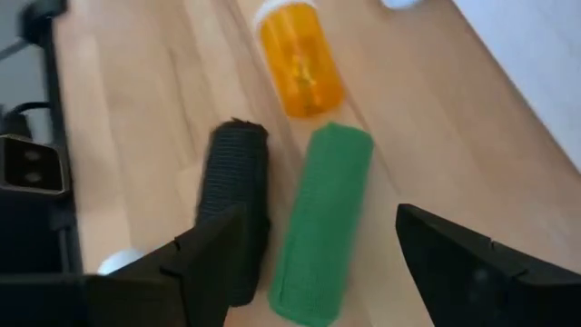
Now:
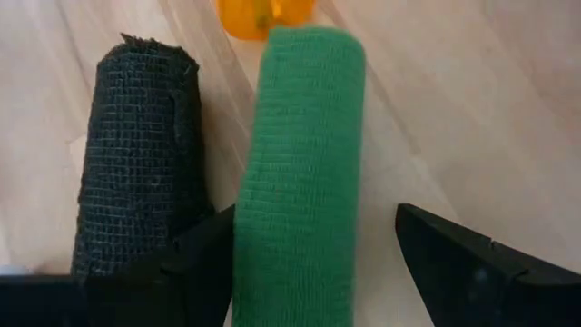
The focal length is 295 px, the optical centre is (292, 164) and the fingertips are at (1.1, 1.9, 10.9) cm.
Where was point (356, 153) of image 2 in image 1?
[362, 195]
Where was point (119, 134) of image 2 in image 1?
[226, 173]
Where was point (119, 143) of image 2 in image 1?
[225, 178]
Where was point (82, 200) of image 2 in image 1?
[200, 207]
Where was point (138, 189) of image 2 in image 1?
[233, 205]
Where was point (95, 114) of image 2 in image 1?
[212, 160]
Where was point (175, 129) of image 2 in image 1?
[256, 172]
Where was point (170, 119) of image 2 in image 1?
[254, 167]
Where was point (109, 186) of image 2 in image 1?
[217, 201]
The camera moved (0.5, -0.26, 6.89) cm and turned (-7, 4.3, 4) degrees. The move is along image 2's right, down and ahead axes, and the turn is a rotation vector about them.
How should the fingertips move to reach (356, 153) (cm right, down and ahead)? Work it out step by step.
Same point in image 1: (362, 195)
Lens distortion: small, but the parallax is too slight for a reliable depth
Depth by eye ≈ 8.9 cm
Right of the camera = (x - centre x) · depth / focal length = (356 - 292) · 8.9 / 295 = 1.9 cm
Down from the camera = (y - centre y) · depth / focal length = (153 - 164) · 8.9 / 295 = -0.3 cm
Offset = (right, down, depth) - fingertips = (1.9, -0.3, 8.9) - (1.1, 1.9, 10.9) = (0.8, -2.2, -2.0) cm
Between the fingers? no
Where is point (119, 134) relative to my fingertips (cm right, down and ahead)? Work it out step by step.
Same point in image 1: (226, 173)
Lens distortion: small
Corrected for the turn = (226, 173) rotated by (7, -4.3, -4) degrees = (202, 142)
Disparity in x = 202 - 119 = 83 px
Pixels from centre = 202 - 292 = -90 px
Depth = (focal length · move right - pixels from centre · move ahead) / disparity = (295 · 0.5 - (-90) · 6.89) / 83 = (147.5 - (-620.1)) / 83 = 767.6 / 83 = 9.2 cm
Right of the camera = (x - centre x) · depth / focal length = (119 - 292) · 9.2 / 295 = -5.4 cm
Down from the camera = (y - centre y) · depth / focal length = (134 - 164) · 9.2 / 295 = -0.9 cm
Offset = (right, down, depth) - fingertips = (-5.4, -0.9, 9.2) - (1.1, 1.9, 10.9) = (-6.5, -2.8, -1.7) cm
Between the fingers? no
